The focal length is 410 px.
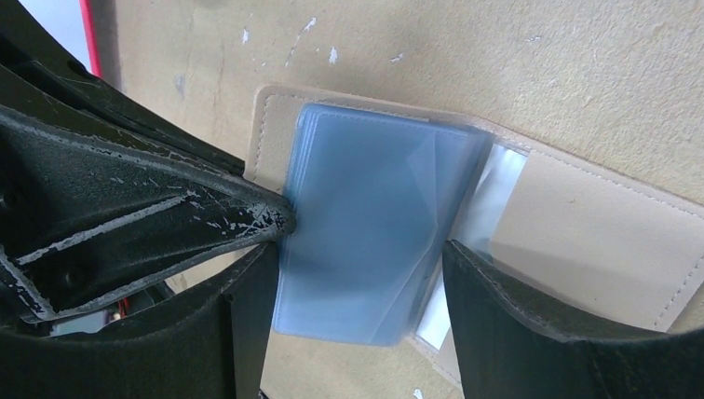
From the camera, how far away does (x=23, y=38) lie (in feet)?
0.388

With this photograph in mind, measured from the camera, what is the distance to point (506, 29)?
136 millimetres

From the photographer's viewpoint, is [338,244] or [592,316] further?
[338,244]

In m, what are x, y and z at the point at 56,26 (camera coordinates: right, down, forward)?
(-0.241, -0.141, 0.337)

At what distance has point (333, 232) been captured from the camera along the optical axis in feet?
0.468

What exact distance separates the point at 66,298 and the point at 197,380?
80mm

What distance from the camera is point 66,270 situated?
0.129 m

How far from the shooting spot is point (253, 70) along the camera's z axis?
23.2 centimetres

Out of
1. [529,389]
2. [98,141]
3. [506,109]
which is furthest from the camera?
[506,109]

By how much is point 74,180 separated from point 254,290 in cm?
6.2

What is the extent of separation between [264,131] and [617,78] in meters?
0.109

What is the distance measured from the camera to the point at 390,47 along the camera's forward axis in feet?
0.553

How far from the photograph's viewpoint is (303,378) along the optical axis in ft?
0.813

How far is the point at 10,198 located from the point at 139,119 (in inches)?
1.61

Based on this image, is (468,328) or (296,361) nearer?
(468,328)

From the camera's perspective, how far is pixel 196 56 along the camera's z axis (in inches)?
10.64

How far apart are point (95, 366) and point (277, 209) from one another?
0.087 m

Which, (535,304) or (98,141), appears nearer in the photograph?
(535,304)

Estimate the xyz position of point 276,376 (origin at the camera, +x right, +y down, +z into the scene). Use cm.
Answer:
(-5.1, 11.8, 26.9)

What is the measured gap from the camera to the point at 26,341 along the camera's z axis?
0.043m

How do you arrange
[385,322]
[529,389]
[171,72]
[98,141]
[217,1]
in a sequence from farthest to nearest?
[171,72] > [217,1] > [385,322] > [98,141] > [529,389]

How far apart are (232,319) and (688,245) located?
0.127 m

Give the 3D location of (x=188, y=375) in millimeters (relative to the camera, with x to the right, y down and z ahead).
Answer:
(-29, 32, 73)
